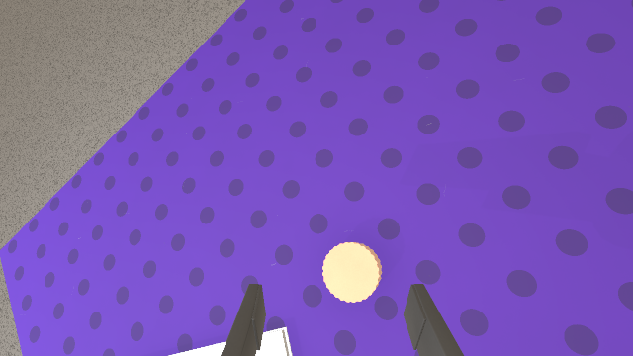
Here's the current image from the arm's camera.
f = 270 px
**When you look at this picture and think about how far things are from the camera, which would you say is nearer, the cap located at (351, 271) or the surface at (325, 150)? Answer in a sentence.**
Between the cap located at (351, 271) and the surface at (325, 150), the one more in the foreground is the cap located at (351, 271).

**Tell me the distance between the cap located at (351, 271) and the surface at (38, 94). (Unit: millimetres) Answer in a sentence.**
Taking depth into account, the cap located at (351, 271) and the surface at (38, 94) are 2218 mm apart.

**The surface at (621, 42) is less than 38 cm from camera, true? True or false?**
true

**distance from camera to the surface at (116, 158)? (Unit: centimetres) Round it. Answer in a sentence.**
The surface at (116, 158) appears at a camera distance of 32 cm.

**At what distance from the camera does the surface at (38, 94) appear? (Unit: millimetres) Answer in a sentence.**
Along the camera's viewing axis, the surface at (38, 94) is 1588 mm out.

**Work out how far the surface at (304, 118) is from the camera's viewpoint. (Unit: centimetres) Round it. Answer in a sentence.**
The distance between the lens and the surface at (304, 118) is 25 cm.

